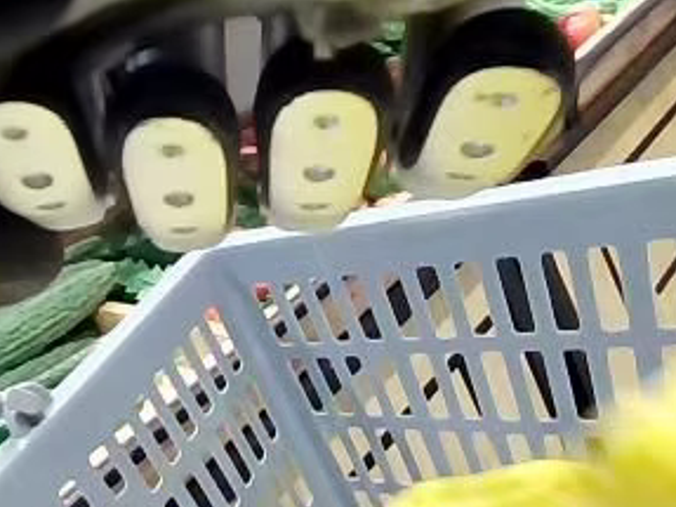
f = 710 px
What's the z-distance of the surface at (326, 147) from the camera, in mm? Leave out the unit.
90

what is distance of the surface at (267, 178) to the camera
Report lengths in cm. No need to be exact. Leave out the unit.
10

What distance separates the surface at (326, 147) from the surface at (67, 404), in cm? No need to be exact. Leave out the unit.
21

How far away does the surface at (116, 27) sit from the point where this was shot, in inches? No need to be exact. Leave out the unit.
3

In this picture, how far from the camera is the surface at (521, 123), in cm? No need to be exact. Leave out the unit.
9

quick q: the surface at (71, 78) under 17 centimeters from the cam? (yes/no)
yes

